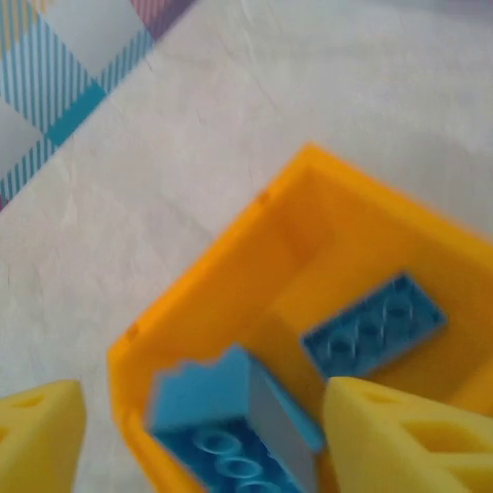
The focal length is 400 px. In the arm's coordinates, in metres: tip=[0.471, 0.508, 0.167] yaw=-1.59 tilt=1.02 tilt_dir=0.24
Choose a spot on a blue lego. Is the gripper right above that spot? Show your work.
Blue lego: at (393, 318)
Spot straight below the gripper: (289, 431)
Error right in the image ≈ 0.051 m
Error up in the image ≈ 0.049 m
Image right, in the arm's axes = (cos(yaw), sin(yaw)) = (cos(-1.59), sin(-1.59)) = (-0.019, -1.000)
Image up, in the arm's axes = (-sin(yaw), cos(yaw)) = (1.000, -0.019)
Move = error right · image right + error up · image up = 0.051 · (-0.019, -1.000) + 0.049 · (1.000, -0.019) = (0.048, -0.052) m
Goal = tip + move = (0.471, 0.508) + (0.048, -0.052) = (0.519, 0.456) m
Distance to move = √(0.048² + (-0.052)²) = 0.071 m
Lined up (within 0.02 m)? 0.071 ≥ 0.02, so no
